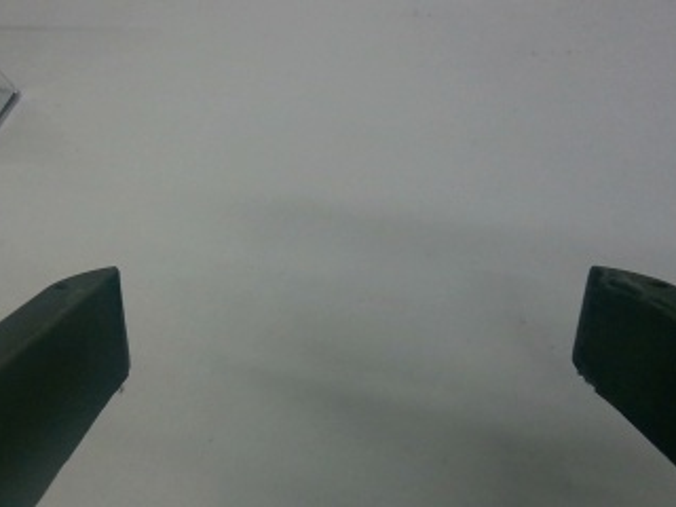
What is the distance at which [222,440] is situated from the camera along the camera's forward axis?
128 mm

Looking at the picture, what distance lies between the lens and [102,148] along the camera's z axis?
0.619 ft

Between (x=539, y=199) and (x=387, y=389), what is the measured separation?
0.078 m

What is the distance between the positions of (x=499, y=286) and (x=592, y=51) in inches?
4.11

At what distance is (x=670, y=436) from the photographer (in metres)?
0.070

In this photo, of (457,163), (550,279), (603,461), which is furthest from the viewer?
(457,163)

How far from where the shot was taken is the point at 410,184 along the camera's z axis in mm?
160

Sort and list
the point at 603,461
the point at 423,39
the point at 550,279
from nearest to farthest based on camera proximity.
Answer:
the point at 603,461
the point at 550,279
the point at 423,39

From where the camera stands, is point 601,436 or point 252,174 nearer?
point 601,436

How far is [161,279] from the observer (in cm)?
15.5

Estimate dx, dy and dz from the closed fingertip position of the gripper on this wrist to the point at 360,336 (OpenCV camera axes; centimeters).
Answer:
(0.6, 1.8, 2.5)

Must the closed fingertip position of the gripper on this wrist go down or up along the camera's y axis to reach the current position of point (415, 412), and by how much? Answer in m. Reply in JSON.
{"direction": "down", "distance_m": 0.037}

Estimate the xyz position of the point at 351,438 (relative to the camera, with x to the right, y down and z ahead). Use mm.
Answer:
(4, 50, 124)

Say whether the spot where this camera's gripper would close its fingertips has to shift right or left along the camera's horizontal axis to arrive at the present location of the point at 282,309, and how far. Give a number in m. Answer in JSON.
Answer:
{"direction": "left", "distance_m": 0.019}

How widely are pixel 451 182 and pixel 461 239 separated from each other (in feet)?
0.073

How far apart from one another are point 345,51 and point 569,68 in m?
0.087

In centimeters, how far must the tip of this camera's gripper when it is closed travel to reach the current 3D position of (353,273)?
3.5

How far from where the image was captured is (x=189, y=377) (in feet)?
0.451

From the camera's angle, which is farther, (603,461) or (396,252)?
(396,252)

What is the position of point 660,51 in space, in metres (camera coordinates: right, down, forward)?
(0.116, -0.073, 0.173)

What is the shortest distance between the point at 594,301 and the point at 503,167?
0.085m

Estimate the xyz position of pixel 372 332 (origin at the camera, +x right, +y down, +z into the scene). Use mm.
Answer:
(10, 23, 137)

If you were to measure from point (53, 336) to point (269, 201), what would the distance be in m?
0.104

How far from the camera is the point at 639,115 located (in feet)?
0.529

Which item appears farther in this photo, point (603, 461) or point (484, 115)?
point (484, 115)

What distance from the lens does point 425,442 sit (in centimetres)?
12.2

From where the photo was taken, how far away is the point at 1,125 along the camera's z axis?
0.676 ft
